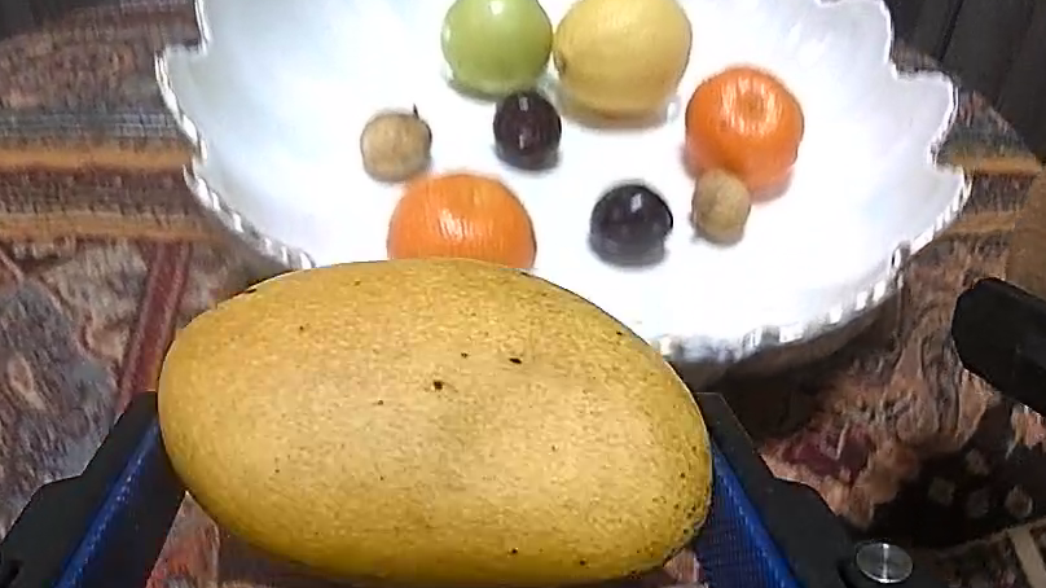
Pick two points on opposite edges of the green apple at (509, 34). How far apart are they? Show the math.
Actual span ≈ 4.6 cm
Edge pixels: (443, 54), (550, 23)
Apparent span = √((550 − 443)² + (54 − 23)²) = 111 px
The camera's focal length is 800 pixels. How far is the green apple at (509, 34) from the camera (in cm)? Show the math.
Distance from the camera = focal length × actual span / apparent span = 800 × 4.6 / 111 = 33.2 cm
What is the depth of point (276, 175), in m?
0.278
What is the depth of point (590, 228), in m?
0.268
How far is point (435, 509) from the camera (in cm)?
9.0
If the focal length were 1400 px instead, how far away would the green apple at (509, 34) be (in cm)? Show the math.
Distance from the camera = focal length × actual span / apparent span = 1400 × 4.6 / 111 = 58.0 cm
